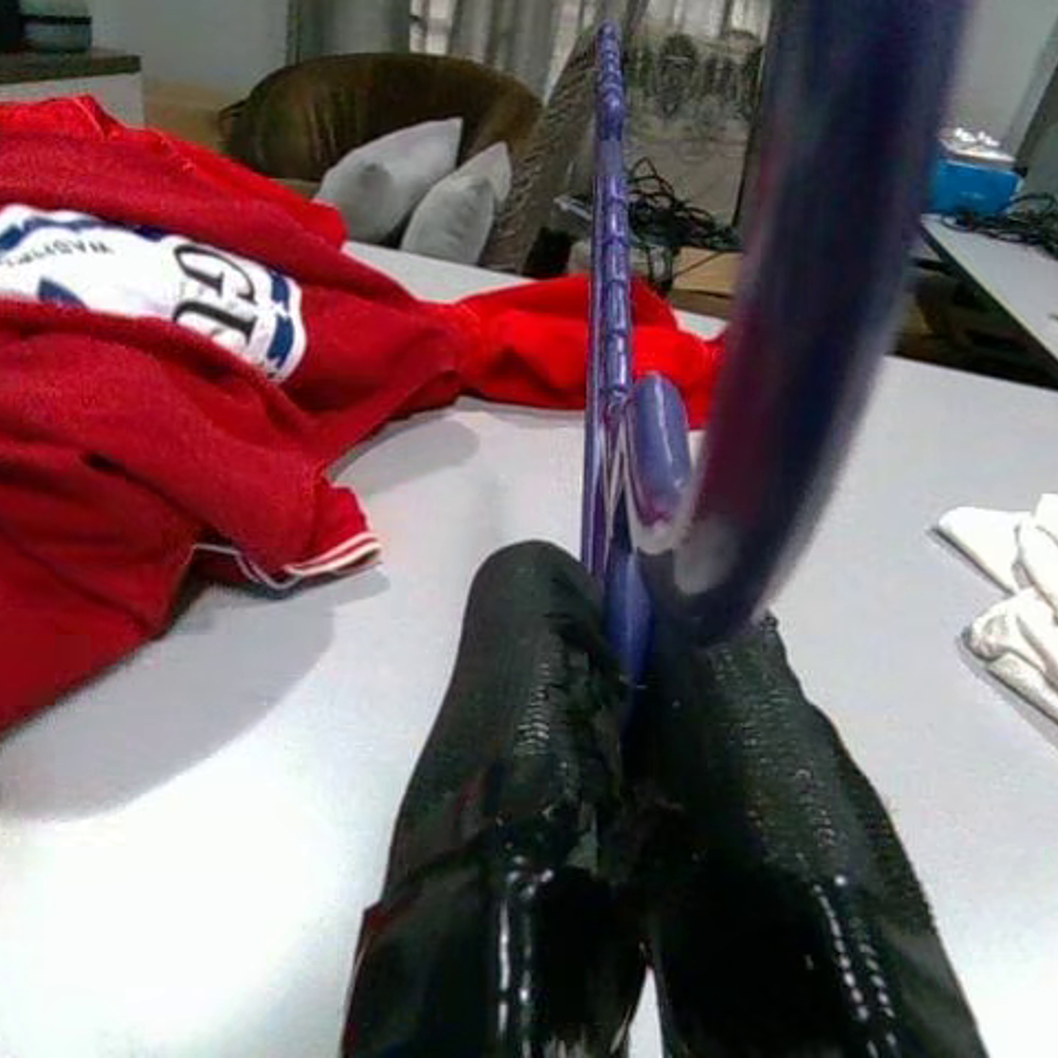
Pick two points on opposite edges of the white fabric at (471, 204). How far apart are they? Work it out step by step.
Actual size ~ 10.2 cm
Opposite edges: (433, 188), (494, 215)
Apparent size = sqrt((494 - 433)**2 + (215 - 188)**2) = 67 px
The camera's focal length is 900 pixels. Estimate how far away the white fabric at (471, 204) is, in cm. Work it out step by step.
Distance from the camera = focal length * actual size / apparent size = 900 * 10.2 / 67 = 137.0 cm
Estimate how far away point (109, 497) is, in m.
0.265
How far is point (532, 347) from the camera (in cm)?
51.9
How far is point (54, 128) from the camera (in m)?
0.382
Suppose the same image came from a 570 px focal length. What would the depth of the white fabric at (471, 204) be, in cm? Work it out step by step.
Distance from the camera = focal length * actual size / apparent size = 570 * 10.2 / 67 = 86.8 cm
